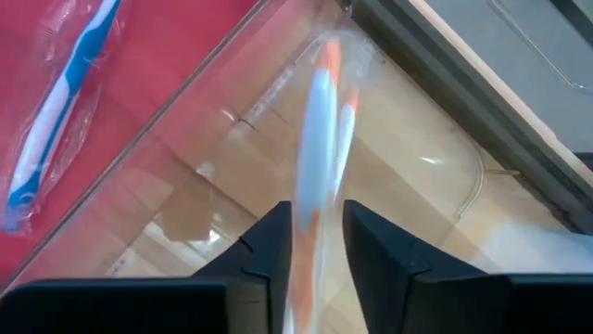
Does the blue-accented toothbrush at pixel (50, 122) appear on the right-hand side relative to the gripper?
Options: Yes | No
No
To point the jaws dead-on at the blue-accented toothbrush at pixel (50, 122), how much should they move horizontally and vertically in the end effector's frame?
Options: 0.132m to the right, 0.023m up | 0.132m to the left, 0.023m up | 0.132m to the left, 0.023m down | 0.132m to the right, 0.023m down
0.132m to the left, 0.023m up
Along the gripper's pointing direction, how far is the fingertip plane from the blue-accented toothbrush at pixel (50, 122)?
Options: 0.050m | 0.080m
0.050m
